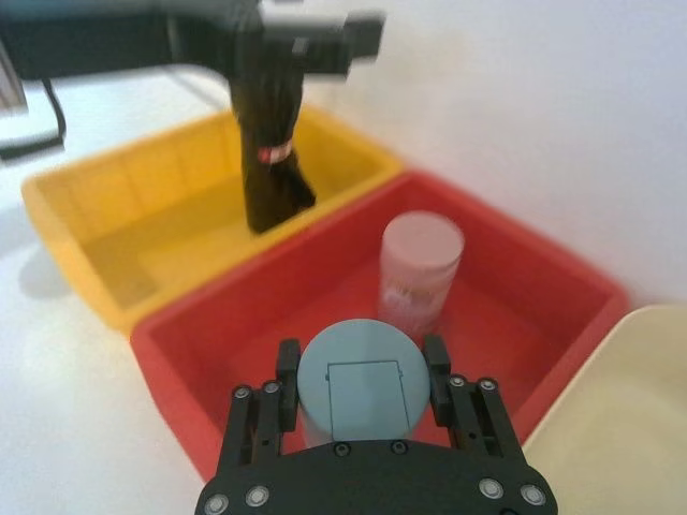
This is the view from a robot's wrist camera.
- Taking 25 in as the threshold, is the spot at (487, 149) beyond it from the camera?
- No
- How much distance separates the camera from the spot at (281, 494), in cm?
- 10.1 cm
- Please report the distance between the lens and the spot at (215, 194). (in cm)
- 41.1 cm
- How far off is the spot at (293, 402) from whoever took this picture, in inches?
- 5.7 in
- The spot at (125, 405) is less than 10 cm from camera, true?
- No
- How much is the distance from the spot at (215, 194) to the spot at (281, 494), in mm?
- 350 mm
